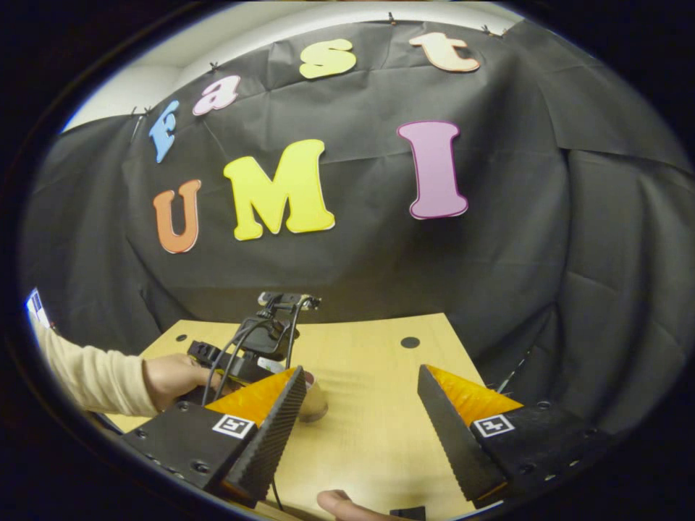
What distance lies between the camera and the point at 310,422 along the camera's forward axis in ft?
1.154

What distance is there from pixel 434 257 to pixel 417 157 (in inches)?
13.15

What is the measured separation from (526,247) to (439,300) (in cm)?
35.9

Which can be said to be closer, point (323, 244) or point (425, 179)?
point (425, 179)

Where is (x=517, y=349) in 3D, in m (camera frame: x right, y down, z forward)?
(0.691, 0.413, 0.690)

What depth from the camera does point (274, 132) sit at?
0.630m

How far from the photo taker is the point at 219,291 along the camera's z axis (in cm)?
79.2

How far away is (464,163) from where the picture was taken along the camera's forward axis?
0.540 m

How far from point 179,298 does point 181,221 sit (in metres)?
0.382

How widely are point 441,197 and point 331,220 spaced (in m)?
0.322

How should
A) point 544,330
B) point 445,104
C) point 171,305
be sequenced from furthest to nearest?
point 171,305 > point 544,330 > point 445,104

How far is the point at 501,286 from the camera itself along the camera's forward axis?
636 mm

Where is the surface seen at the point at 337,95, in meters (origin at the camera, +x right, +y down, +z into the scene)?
(-0.048, -0.607, 0.570)

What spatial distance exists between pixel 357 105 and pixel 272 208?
0.462m

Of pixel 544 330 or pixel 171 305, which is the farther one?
pixel 171 305

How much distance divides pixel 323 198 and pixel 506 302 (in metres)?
0.714

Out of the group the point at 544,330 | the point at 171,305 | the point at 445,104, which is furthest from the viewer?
the point at 171,305

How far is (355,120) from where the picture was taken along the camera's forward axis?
581 millimetres

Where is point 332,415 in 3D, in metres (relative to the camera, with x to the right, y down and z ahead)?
(-0.037, 0.352, 0.367)

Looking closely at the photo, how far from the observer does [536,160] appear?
480mm

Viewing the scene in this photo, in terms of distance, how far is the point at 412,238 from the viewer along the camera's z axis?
638mm

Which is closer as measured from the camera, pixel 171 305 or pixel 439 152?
pixel 439 152

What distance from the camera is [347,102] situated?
22.49 inches
